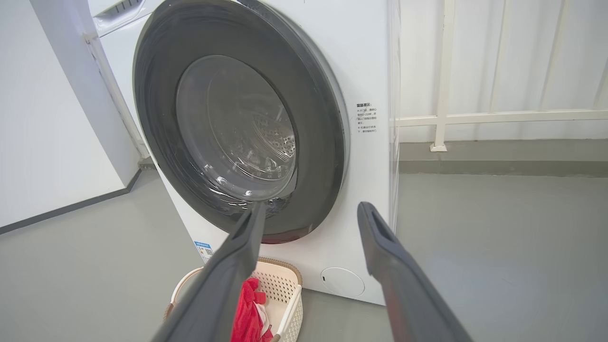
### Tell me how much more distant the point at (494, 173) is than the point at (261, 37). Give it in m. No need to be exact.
0.66

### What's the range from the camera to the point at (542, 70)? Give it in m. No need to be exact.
0.84

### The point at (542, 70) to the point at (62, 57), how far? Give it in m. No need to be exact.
2.29

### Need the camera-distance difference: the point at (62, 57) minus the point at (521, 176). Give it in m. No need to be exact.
0.29

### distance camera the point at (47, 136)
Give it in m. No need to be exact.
1.32

